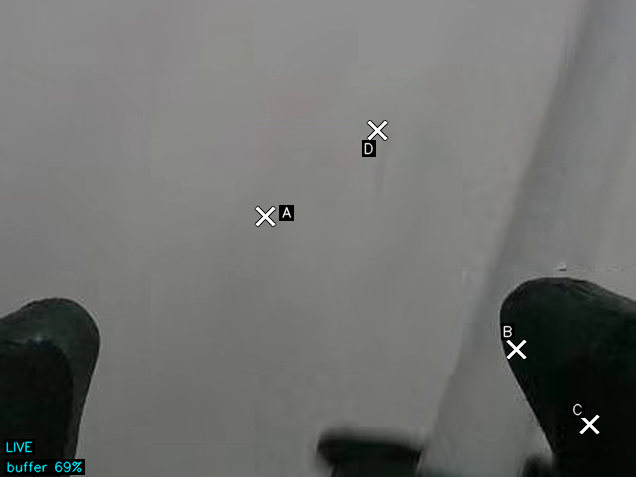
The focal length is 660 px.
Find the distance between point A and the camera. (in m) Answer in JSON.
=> {"answer_m": 0.476}
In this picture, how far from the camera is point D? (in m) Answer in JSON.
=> {"answer_m": 0.456}
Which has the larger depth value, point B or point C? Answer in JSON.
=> {"answer": "point B"}
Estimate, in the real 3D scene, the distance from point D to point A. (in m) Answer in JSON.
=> {"answer_m": 0.099}
